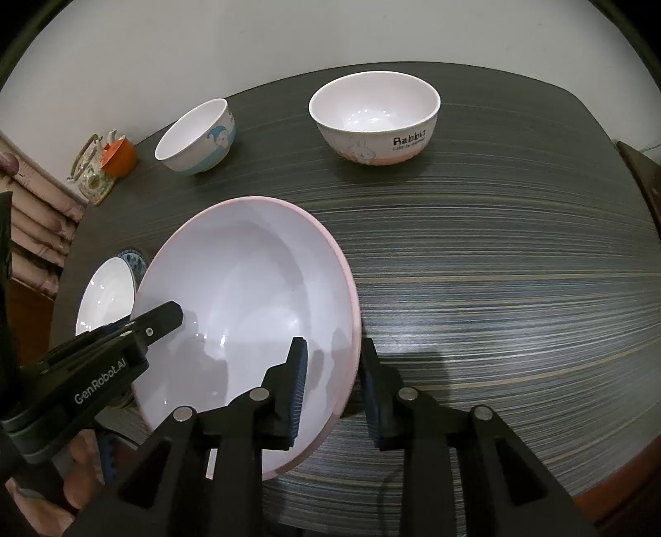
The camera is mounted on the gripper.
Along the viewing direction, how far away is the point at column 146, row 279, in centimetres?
Approximately 14.4 cm.
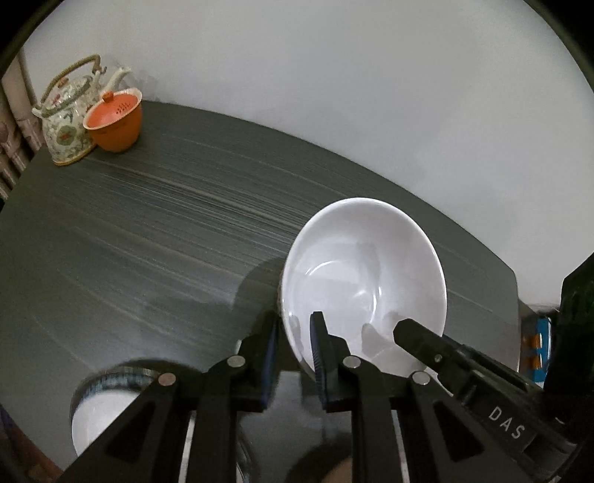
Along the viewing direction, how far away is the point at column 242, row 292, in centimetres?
Approximately 23.4 cm.
